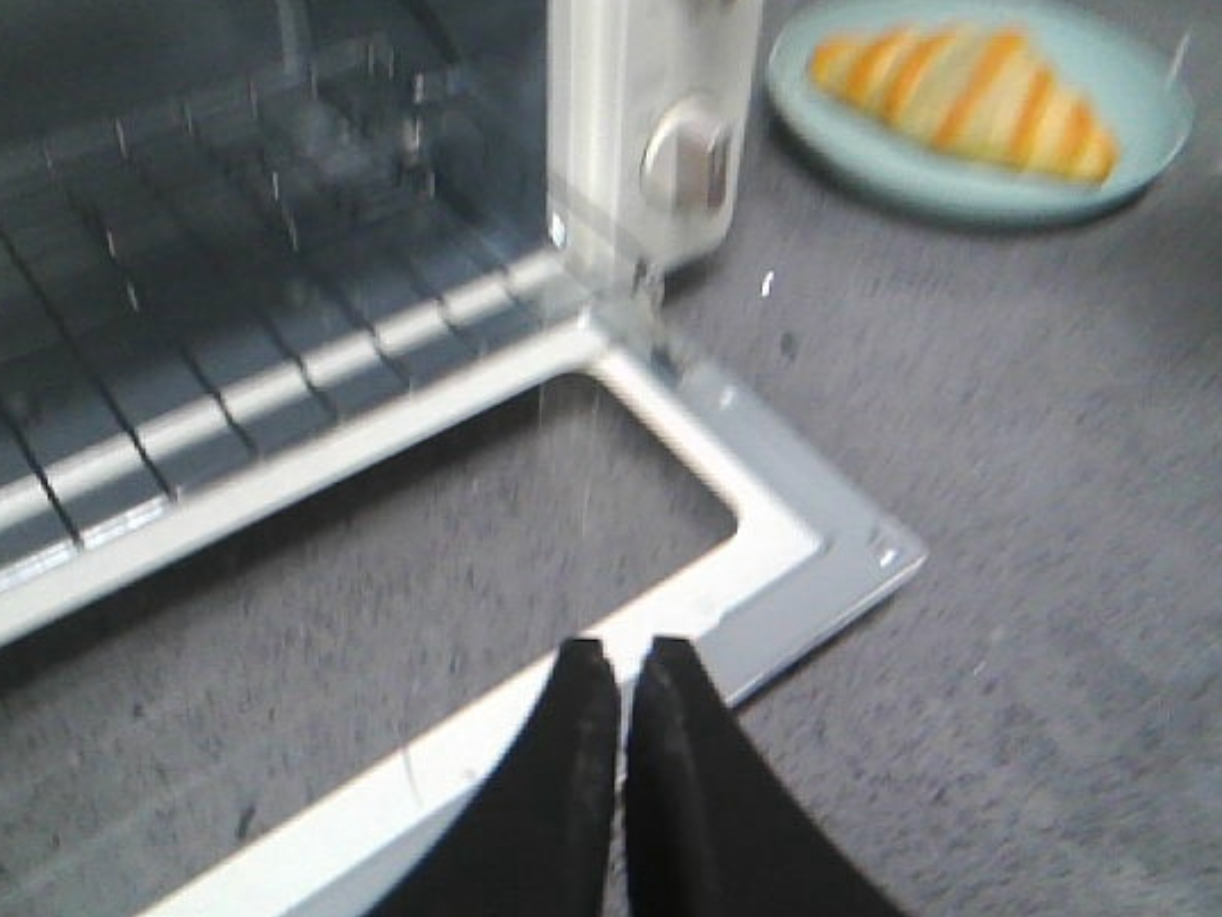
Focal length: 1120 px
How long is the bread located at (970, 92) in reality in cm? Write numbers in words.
Fourteen centimetres.
